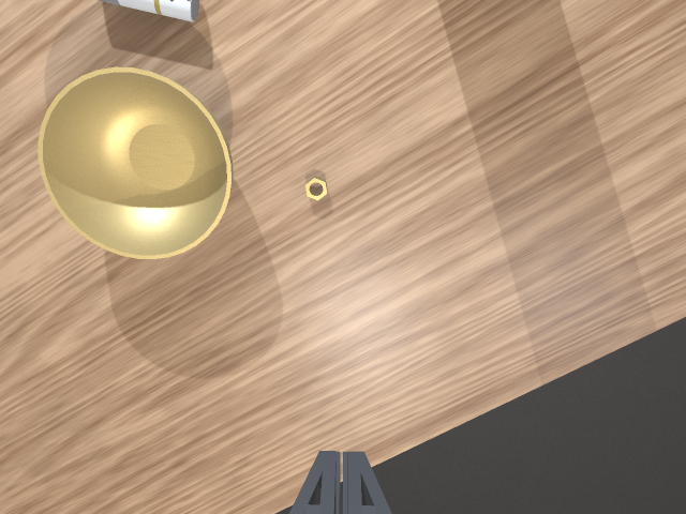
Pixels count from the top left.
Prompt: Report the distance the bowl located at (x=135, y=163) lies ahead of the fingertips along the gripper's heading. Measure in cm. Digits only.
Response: 29.2

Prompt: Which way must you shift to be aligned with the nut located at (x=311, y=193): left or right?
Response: left

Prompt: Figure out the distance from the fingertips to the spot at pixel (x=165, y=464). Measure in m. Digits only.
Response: 0.444

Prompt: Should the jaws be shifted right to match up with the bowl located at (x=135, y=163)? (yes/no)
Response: no

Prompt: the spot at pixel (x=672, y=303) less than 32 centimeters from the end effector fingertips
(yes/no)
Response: no

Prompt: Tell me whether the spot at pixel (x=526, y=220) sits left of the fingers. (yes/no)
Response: no

